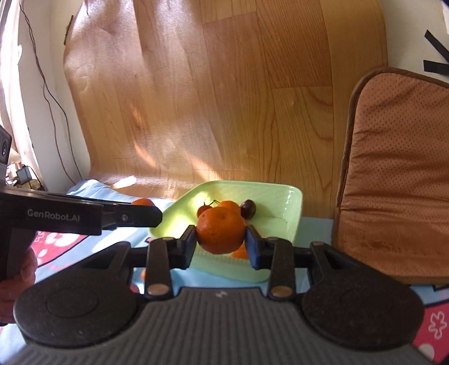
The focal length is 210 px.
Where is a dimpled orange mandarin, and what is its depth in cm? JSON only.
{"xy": [220, 234], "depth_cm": 13.0}
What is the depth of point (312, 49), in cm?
21.7
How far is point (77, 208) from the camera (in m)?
0.102
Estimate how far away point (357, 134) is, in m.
0.246
